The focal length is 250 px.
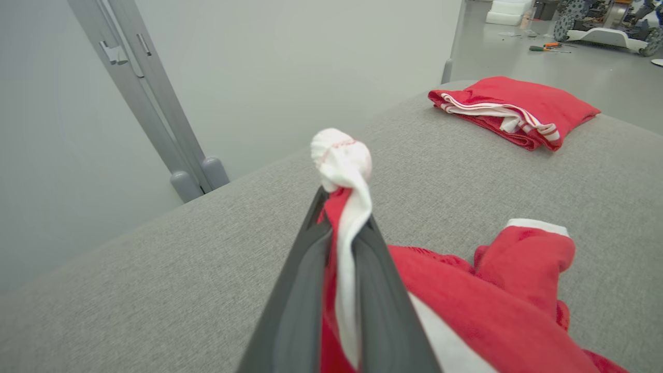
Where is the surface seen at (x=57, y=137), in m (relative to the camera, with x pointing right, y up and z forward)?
(-0.441, 0.067, 0.388)

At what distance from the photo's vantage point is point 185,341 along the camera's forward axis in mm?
171

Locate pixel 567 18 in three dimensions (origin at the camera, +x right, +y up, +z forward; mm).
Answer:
(2062, 1399, 2080)

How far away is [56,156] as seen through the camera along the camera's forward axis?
0.397 meters

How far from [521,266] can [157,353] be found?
235 mm

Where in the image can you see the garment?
[465,306]

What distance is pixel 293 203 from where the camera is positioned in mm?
266

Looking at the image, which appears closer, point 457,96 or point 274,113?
point 457,96

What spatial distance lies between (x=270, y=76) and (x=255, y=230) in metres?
0.436

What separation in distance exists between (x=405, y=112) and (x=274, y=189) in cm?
26.3

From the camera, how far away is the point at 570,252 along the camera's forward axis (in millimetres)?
151

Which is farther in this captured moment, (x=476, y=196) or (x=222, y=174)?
(x=222, y=174)

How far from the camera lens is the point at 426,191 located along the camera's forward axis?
26.5 cm

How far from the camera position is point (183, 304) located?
191mm

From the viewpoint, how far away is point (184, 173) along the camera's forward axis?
54.9 cm

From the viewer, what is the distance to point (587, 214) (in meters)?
0.232

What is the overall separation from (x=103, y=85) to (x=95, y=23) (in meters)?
0.091

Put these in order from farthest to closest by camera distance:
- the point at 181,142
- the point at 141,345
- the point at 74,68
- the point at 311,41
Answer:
1. the point at 311,41
2. the point at 181,142
3. the point at 74,68
4. the point at 141,345
